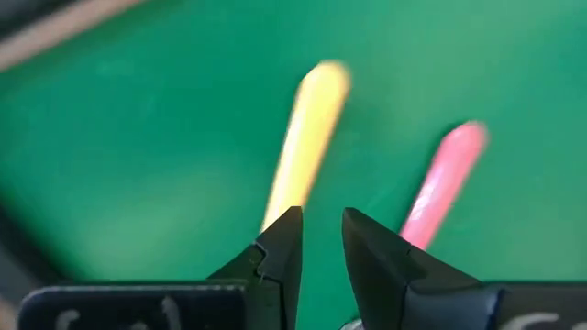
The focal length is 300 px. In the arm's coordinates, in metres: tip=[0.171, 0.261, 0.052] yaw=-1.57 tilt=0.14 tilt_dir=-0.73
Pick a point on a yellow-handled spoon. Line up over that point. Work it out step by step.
Yellow-handled spoon: pixel (305, 137)
Spot straight below the gripper: (304, 175)
Gap right in the image ~ 0.001 m
Gap up in the image ~ 0.022 m
Image right, in the arm's axes = (cos(yaw), sin(yaw)) = (cos(-1.57), sin(-1.57)) = (0.001, -1.000)
Image up, in the arm's axes = (-sin(yaw), cos(yaw)) = (1.000, 0.001)
Move = gap right * image right + gap up * image up = 0.001 * (0.001, -1.000) + 0.022 * (1.000, 0.001) = (0.022, -0.001) m
Goal = tip + move = (0.171, 0.261) + (0.022, -0.001) = (0.193, 0.260) m
Length of the move = sqrt(0.022**2 + (-0.001)**2) = 0.022 m
Lined up already (within 0.02 m)? 0.022 >= 0.02, so no
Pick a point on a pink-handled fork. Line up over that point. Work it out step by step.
Pink-handled fork: pixel (445, 179)
Spot straight below the gripper: (304, 175)
Gap right in the image ~ 0.084 m
Gap up in the image ~ -0.004 m
Image right, in the arm's axes = (cos(yaw), sin(yaw)) = (cos(-1.57), sin(-1.57)) = (0.001, -1.000)
Image up, in the arm's axes = (-sin(yaw), cos(yaw)) = (1.000, 0.001)
Move = gap right * image right + gap up * image up = 0.084 * (0.001, -1.000) + (-0.004) * (1.000, 0.001) = (-0.004, -0.084) m
Goal = tip + move = (0.171, 0.261) + (-0.004, -0.084) = (0.167, 0.177) m
Length of the move = sqrt((-0.004)**2 + (-0.084)**2) = 0.084 m
Lined up already (within 0.02 m)? 0.084 >= 0.02, so no
